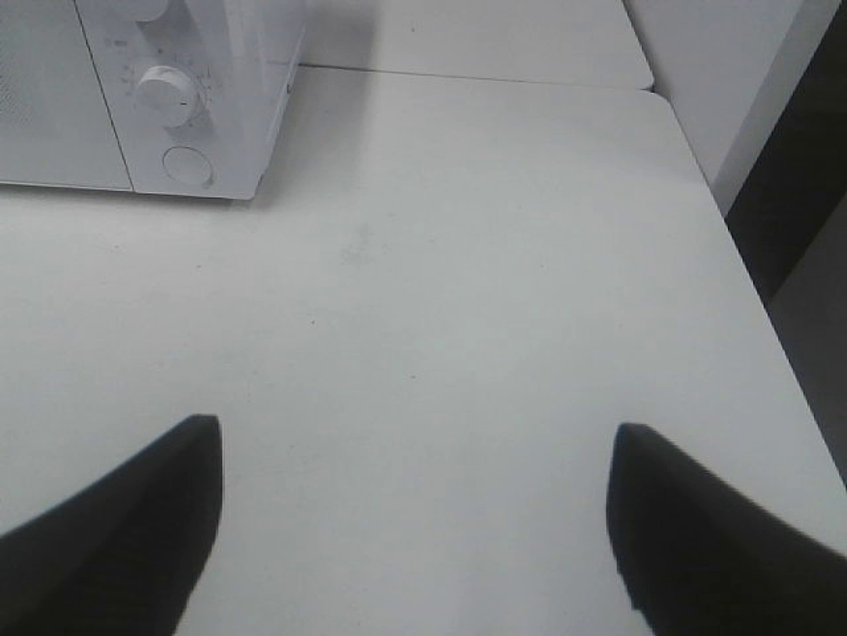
> How far laterally do the gripper fingers have to travel to be aligned with the knob at (166,92)?
Left by 162 millimeters.
> How far laterally do the gripper fingers have to travel to be aligned with the button at (187,164)?
Left by 168 millimeters.
> Tell me the up/down offset of the knob at (166,92) relative to the end effector's line of sight in the wrist image.
Up by 39 millimeters.
